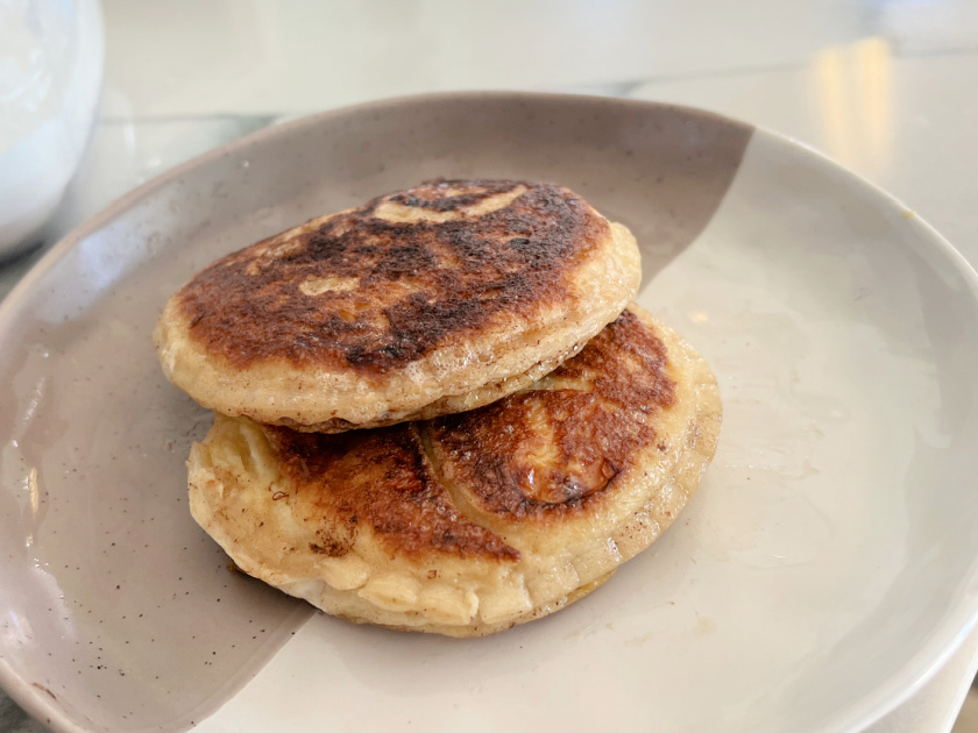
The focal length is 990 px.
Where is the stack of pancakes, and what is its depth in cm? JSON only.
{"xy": [440, 406], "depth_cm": 19.1}
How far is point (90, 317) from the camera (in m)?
0.24
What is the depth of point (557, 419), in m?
0.20
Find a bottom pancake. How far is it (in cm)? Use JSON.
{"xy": [469, 490], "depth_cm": 18.7}
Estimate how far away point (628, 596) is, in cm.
18.5
